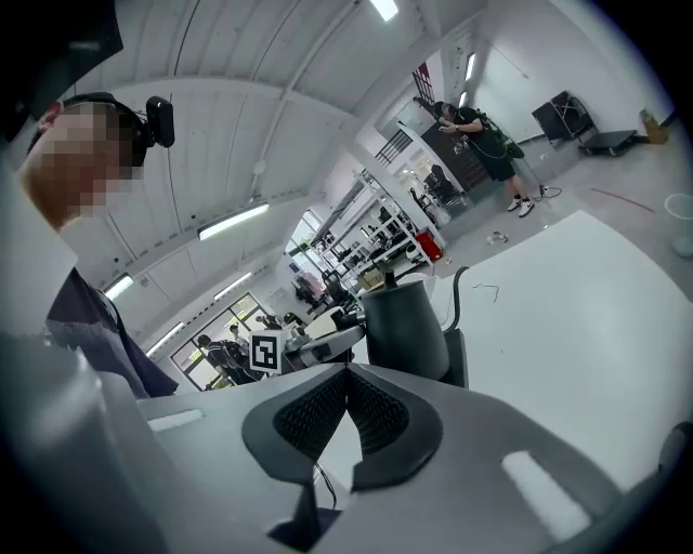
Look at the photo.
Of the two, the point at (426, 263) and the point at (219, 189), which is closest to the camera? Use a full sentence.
Of the point at (426, 263) and the point at (219, 189), the lower depth value goes to the point at (219, 189).
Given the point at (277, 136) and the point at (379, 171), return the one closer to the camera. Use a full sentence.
Checking the point at (277, 136) against the point at (379, 171), the one with less depth is the point at (277, 136).
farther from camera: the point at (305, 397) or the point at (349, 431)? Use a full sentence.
Looking at the point at (305, 397) and the point at (349, 431), the one further back is the point at (349, 431).
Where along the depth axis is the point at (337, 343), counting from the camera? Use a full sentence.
The distance between the camera and the point at (337, 343) comes out to 0.24 m.
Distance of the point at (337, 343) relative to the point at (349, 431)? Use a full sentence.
distance from the point at (349, 431) to the point at (337, 343) is roughly 0.23 m
